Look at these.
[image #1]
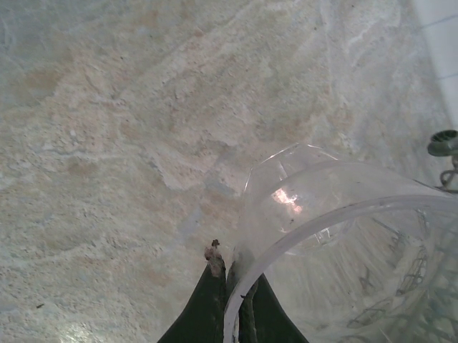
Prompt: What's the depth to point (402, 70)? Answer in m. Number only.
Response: 0.305

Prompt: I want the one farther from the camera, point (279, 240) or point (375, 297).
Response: point (375, 297)

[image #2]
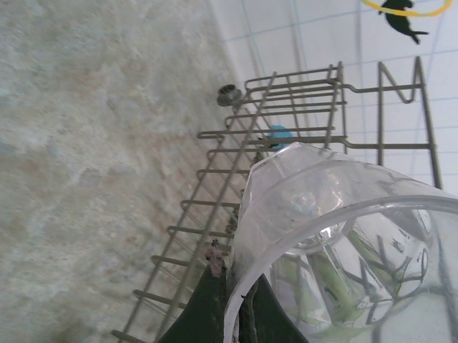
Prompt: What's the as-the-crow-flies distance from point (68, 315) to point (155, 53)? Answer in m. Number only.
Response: 0.247

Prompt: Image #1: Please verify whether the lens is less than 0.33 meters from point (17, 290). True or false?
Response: True.

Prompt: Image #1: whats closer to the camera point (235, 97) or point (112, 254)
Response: point (112, 254)

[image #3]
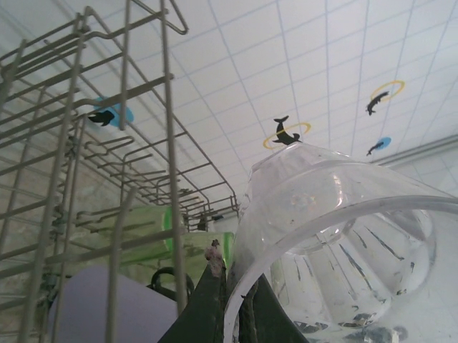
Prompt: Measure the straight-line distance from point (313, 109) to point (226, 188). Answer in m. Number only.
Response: 0.394

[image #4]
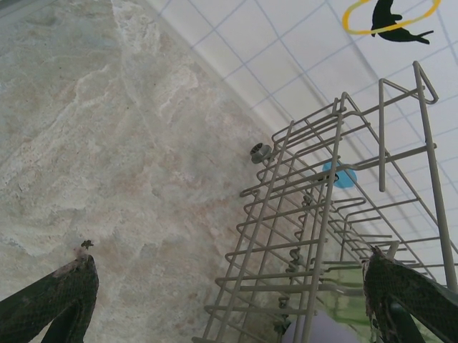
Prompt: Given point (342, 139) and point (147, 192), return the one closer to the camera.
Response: point (147, 192)

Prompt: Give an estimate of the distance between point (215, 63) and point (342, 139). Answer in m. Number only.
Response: 0.256

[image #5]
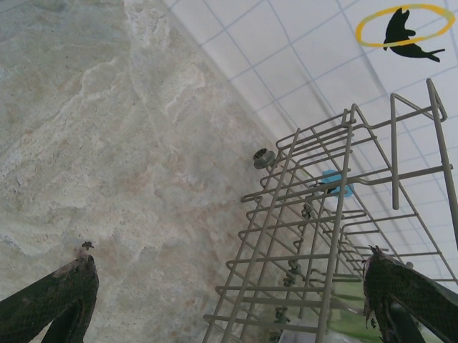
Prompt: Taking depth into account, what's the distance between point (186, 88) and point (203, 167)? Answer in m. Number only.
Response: 0.114

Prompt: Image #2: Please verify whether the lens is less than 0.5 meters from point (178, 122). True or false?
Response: True.

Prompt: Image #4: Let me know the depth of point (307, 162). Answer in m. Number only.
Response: 0.593

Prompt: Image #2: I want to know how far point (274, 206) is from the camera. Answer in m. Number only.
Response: 0.090

